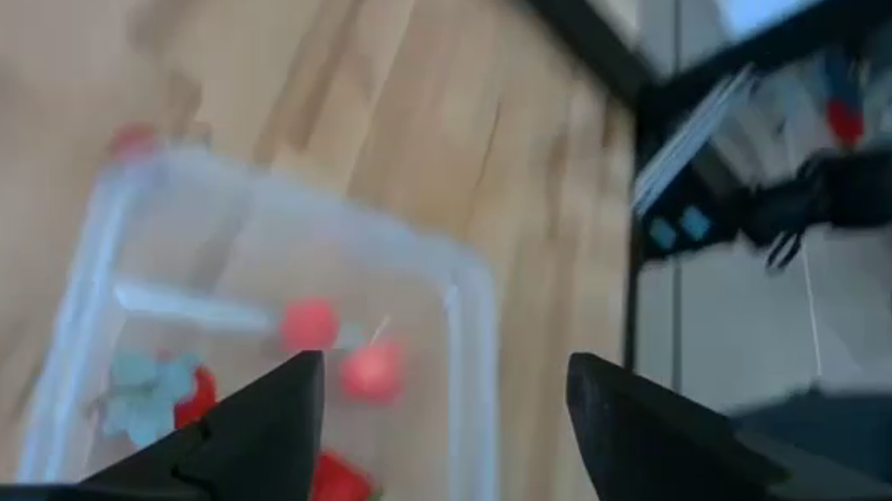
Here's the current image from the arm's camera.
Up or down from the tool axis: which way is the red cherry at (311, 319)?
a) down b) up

a) down

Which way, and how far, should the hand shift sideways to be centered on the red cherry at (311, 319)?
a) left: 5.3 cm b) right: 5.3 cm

a) left: 5.3 cm

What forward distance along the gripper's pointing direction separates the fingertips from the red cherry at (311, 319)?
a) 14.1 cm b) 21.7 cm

a) 14.1 cm

